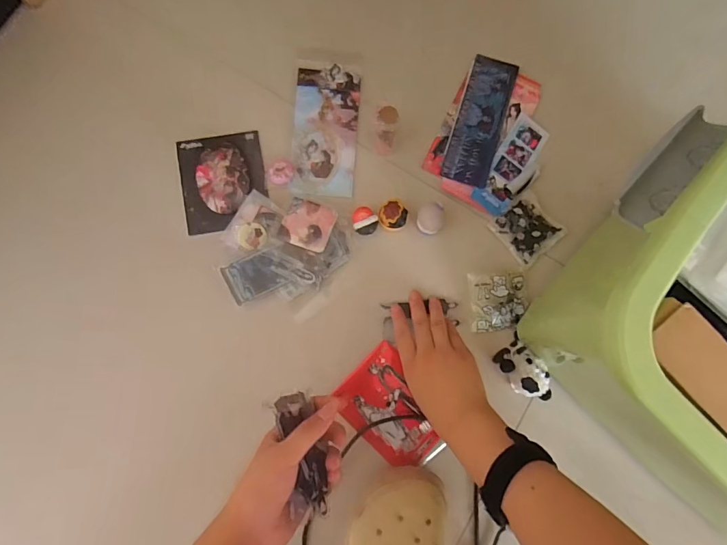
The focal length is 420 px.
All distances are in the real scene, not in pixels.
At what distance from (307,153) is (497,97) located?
0.838 feet

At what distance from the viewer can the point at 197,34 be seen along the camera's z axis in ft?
1.877

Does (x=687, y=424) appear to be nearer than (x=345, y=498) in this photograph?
Yes

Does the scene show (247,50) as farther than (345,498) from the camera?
Yes

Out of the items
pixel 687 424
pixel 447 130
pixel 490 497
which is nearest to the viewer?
pixel 687 424

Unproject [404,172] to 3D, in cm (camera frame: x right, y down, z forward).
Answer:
(5.3, -12.7, 52.5)

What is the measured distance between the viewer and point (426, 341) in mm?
446

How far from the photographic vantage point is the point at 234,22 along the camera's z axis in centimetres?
59.8

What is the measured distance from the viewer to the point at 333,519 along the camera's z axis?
0.464 metres

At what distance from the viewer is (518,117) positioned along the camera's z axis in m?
0.531

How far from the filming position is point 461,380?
40.4 centimetres

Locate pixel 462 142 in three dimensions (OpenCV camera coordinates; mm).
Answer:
(126, -166, 523)

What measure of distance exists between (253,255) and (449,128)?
0.961 feet

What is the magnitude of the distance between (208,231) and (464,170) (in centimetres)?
31.9

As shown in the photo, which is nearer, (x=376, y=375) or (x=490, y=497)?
(x=490, y=497)

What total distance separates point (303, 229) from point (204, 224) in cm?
12.0

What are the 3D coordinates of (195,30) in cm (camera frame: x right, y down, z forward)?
(-22.3, -32.3, 57.3)

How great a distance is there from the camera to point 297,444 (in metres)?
0.349

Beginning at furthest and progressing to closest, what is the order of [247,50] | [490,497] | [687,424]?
1. [247,50]
2. [490,497]
3. [687,424]

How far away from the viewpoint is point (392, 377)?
488 millimetres

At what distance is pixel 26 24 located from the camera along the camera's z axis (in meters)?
0.560

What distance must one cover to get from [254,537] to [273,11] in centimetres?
66.1

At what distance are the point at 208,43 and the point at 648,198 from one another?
0.563 m
